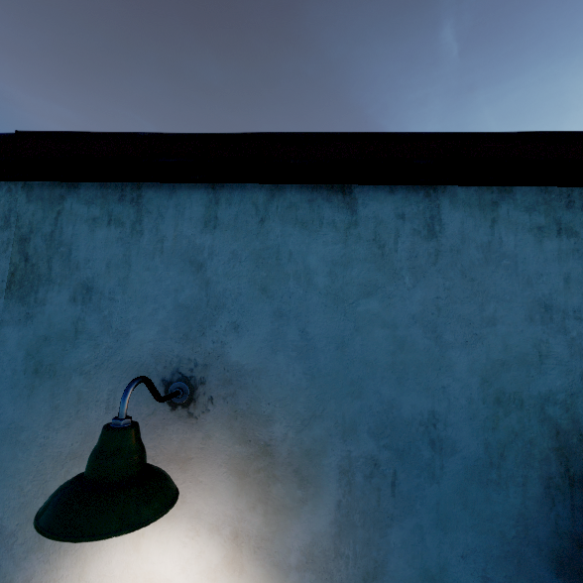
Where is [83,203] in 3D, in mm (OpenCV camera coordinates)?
(-1246, -528, 1926)

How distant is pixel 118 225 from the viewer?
74.3 inches

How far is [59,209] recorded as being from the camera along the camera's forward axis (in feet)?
6.35

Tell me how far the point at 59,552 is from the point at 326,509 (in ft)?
4.69

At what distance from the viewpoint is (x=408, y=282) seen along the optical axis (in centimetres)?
169

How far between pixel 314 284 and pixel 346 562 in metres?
1.40

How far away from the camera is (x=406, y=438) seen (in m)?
1.60

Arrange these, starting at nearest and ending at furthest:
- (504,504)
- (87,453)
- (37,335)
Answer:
1. (504,504)
2. (87,453)
3. (37,335)

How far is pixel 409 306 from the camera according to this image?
66.1 inches

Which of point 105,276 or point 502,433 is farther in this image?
point 105,276

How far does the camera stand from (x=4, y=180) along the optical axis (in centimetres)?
199

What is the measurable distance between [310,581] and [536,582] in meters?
1.06

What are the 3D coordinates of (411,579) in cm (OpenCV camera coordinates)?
(58, 139, 152)

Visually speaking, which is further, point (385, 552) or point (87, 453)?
point (87, 453)

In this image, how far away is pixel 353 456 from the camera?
161 cm

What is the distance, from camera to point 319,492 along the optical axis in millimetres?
1606

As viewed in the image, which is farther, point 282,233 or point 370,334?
point 282,233

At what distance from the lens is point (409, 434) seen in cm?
160

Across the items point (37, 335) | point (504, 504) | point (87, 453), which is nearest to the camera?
point (504, 504)

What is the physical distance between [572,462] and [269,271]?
1.78 meters

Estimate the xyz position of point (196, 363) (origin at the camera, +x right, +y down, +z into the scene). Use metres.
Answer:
(-0.52, 0.39, 1.74)

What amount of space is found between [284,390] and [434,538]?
1.01 meters

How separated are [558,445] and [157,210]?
245cm
